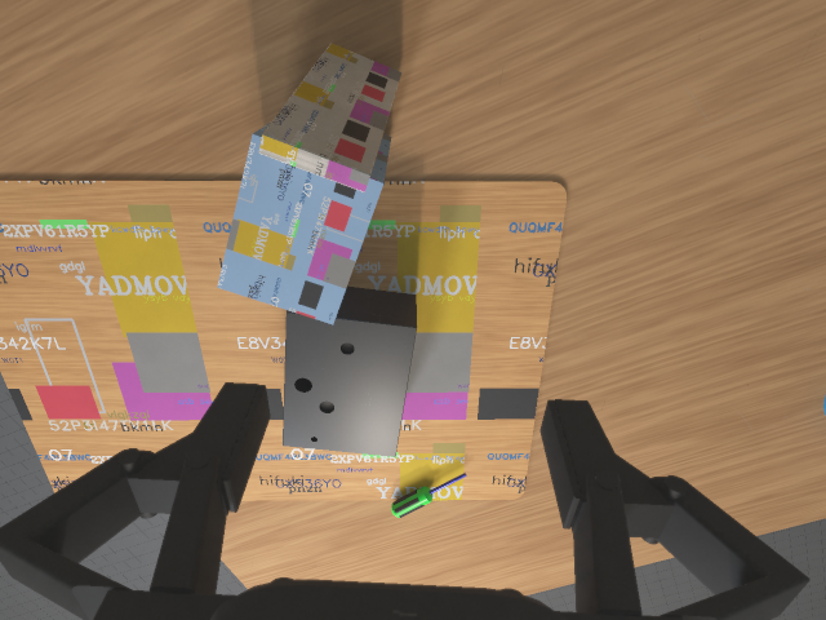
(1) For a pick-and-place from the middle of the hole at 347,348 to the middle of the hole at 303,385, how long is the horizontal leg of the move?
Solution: 4 centimetres
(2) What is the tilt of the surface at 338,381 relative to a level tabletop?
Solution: 0°
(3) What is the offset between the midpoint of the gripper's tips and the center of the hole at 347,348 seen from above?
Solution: 11 centimetres
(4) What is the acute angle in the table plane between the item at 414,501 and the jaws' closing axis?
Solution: 38°
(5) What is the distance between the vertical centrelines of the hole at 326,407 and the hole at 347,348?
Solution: 5 centimetres
